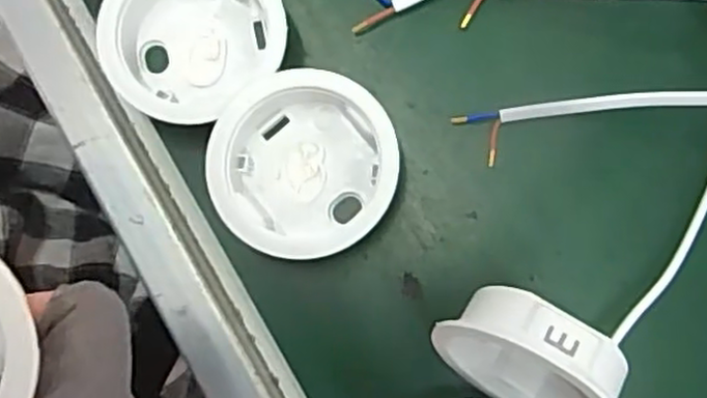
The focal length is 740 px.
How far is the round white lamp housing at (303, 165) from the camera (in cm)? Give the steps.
Endpoints: (205, 165), (401, 165)
Physical size ≈ 7.8 cm
Size in the image = 401 − 205 = 196 px
Depth = focal length × physical size / size in the image = 740 × 7.8 / 196 = 29.4 cm
